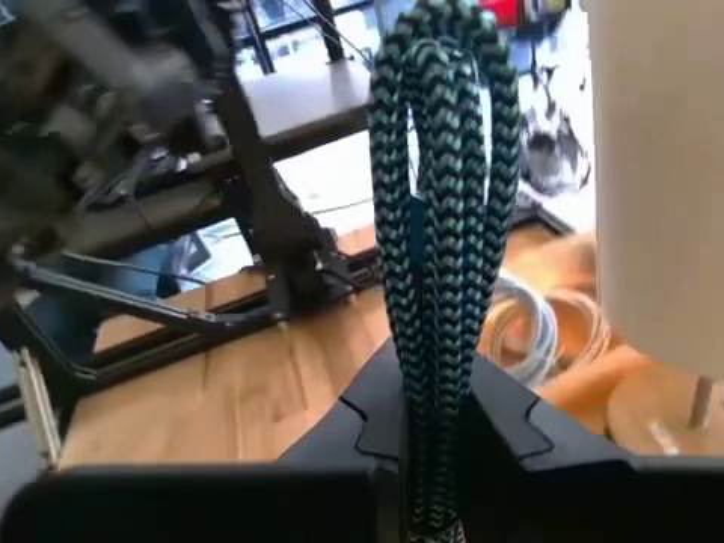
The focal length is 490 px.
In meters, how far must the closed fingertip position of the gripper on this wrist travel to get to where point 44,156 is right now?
0.148

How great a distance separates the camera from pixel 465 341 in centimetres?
7.5

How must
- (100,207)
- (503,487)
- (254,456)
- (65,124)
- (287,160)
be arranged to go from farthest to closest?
1. (100,207)
2. (287,160)
3. (254,456)
4. (65,124)
5. (503,487)

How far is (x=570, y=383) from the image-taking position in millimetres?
443

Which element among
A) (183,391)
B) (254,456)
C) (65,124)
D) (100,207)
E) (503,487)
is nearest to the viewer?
(503,487)

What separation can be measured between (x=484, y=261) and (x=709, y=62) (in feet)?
0.632

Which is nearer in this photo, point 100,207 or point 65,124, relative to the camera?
point 65,124

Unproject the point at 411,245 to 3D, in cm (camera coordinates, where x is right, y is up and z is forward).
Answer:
(0.7, 0.4, 7.2)

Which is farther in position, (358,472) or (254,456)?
(254,456)

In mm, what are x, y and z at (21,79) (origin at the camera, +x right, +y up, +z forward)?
(-109, 61, 159)

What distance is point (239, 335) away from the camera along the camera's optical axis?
728 mm

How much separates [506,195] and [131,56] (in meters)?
0.146

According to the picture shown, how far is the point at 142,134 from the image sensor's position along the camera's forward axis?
0.567ft

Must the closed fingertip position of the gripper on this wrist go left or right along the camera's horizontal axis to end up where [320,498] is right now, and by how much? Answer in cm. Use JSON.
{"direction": "left", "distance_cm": 1.9}

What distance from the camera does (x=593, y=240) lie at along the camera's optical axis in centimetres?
60.8

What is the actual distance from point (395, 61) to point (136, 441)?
66.2 cm

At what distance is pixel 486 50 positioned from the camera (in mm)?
65

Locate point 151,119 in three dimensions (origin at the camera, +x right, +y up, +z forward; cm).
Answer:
(-7.1, 5.1, 16.8)

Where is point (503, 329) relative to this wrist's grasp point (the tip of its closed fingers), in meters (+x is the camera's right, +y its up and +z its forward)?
(0.151, -0.050, 0.458)

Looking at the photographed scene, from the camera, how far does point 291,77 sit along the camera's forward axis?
1399mm

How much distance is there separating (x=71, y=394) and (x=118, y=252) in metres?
0.394

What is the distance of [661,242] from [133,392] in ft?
2.218

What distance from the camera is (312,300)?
2.372ft

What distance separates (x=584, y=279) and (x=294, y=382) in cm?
38.4

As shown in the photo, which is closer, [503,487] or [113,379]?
[503,487]

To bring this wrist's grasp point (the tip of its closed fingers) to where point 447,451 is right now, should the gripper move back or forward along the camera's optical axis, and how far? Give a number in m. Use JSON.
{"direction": "back", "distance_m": 0.028}

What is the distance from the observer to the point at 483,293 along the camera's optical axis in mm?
74
